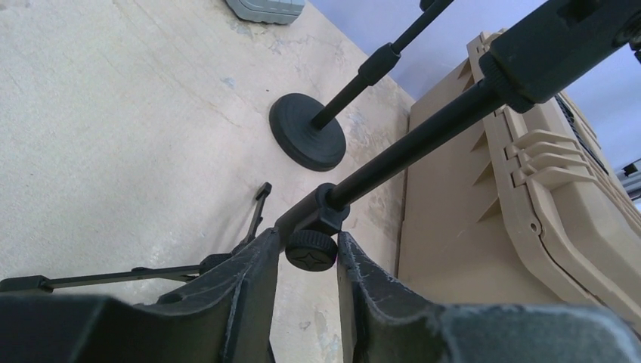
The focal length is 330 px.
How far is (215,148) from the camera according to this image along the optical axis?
1.037 feet

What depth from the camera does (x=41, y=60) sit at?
252 millimetres

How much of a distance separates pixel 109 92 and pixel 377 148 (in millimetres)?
356

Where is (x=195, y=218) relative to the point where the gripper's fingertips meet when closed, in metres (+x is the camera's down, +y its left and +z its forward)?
(0.004, 0.100, 0.121)

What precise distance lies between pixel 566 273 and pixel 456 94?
335 mm

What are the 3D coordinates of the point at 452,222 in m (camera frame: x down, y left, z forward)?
(0.042, -0.140, 0.357)

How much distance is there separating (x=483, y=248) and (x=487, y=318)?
0.302 metres

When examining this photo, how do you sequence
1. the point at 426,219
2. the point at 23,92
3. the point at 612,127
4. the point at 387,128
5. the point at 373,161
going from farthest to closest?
1. the point at 612,127
2. the point at 387,128
3. the point at 426,219
4. the point at 23,92
5. the point at 373,161

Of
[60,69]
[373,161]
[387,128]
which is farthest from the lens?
[387,128]

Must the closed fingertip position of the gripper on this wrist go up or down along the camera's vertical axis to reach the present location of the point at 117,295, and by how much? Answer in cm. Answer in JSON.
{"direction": "down", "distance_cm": 4.8}

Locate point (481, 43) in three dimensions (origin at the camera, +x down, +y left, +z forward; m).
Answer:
(-0.218, -0.240, 0.497)

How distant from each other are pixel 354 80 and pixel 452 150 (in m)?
0.181

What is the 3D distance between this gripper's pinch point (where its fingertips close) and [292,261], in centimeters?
1.3

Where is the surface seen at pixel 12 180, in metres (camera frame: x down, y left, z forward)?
(-0.003, 0.200, 0.205)

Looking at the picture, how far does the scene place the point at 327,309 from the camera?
1.014 feet

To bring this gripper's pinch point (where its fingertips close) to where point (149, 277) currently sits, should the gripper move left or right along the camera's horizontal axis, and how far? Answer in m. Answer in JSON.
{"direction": "left", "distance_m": 0.110}

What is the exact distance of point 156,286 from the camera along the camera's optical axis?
0.228 metres

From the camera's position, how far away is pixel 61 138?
0.234 metres

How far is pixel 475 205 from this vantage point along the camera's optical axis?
0.342m

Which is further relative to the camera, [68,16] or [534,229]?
[68,16]

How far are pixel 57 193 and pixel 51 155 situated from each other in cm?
3.0

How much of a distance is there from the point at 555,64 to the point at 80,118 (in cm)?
30.0

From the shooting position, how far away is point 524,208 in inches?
10.36

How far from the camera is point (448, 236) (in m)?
0.349

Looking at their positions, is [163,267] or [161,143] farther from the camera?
[161,143]

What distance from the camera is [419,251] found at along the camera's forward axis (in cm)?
37.6

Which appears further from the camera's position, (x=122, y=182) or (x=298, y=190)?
(x=298, y=190)
